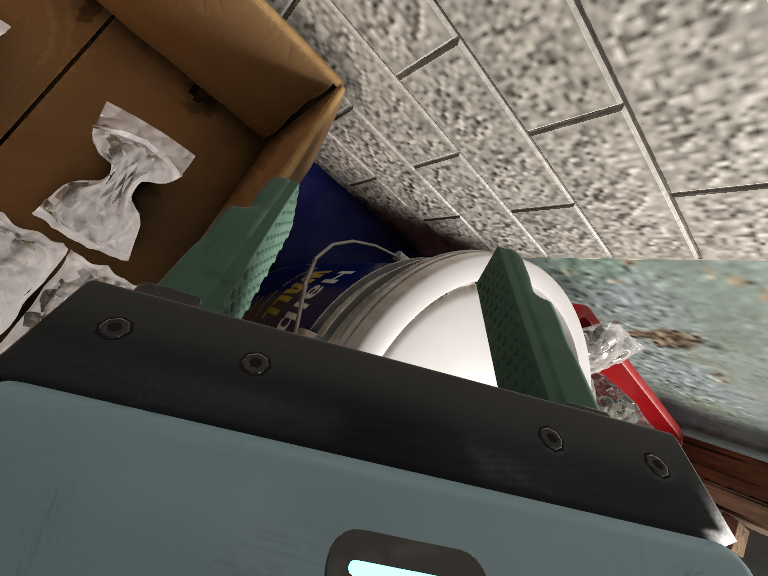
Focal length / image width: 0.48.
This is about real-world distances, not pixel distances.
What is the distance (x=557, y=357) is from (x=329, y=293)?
0.251 meters

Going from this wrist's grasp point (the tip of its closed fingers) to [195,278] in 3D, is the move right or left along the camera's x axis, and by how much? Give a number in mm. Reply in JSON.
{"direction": "left", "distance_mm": 46}

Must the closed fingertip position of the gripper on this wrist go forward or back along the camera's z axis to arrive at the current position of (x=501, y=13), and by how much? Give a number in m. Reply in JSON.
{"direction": "forward", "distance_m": 0.104}

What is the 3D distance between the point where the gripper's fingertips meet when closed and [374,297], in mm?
107

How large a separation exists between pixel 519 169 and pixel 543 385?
334 millimetres

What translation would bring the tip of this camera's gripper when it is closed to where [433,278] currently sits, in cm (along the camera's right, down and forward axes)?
(2.9, 1.4, 10.2)

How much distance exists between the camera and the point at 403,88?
0.362 meters

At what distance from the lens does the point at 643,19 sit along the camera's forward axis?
0.220 metres

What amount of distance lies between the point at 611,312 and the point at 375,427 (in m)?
0.620

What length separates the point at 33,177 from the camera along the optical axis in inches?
16.04

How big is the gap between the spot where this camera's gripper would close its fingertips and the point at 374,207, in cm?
50.0

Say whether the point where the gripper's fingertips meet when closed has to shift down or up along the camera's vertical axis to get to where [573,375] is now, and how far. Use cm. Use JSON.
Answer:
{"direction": "down", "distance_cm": 4.3}

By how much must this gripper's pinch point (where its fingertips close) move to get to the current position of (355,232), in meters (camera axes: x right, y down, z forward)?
(-0.051, -0.072, 0.485)

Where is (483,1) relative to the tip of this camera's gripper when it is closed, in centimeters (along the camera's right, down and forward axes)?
(6.2, -16.9, 10.3)

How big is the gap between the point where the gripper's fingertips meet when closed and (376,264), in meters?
0.235

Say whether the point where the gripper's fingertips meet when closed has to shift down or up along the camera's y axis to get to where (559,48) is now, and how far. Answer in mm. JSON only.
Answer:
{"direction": "up", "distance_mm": 140}

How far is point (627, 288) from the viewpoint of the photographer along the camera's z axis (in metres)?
0.494

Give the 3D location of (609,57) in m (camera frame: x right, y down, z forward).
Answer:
(0.145, -0.148, 0.247)

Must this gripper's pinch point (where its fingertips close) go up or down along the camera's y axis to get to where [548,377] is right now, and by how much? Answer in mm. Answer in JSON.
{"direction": "down", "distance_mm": 43}

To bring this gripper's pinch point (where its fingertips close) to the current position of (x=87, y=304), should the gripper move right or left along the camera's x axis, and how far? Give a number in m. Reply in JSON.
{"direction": "left", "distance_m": 0.049}
